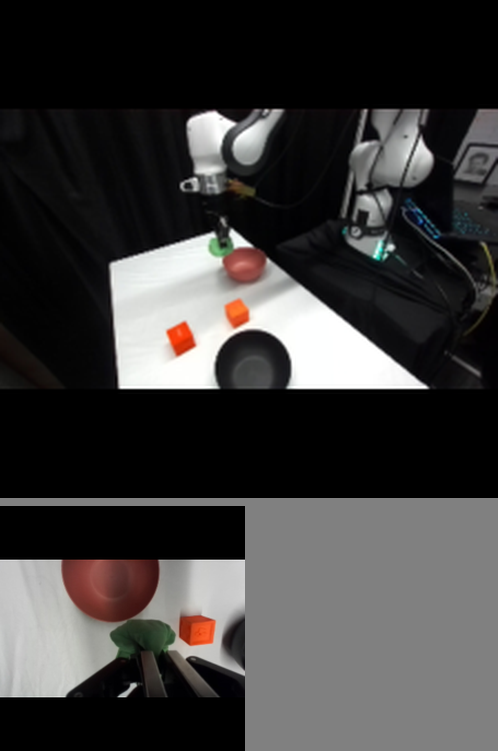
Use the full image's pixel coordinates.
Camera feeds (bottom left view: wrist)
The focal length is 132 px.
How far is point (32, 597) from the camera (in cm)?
29.5
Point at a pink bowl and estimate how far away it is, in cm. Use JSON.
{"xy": [110, 587], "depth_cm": 29.7}
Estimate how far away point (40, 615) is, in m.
0.308
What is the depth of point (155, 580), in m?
0.249
